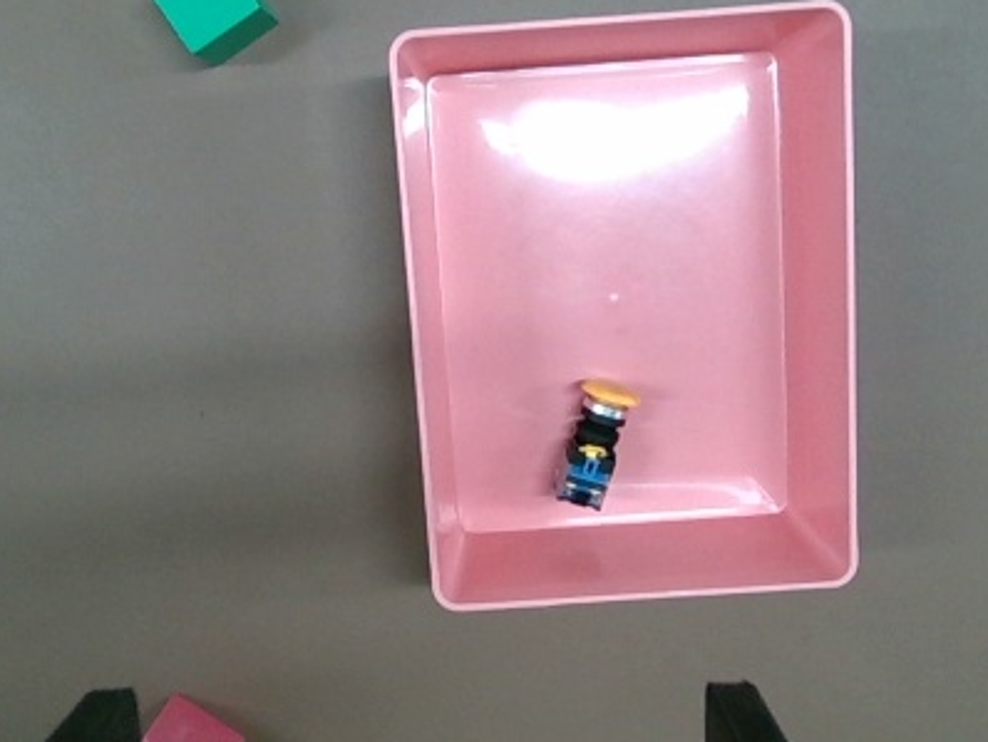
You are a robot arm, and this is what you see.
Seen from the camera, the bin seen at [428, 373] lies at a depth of 55.8 cm.
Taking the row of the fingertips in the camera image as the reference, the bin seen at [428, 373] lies above it.
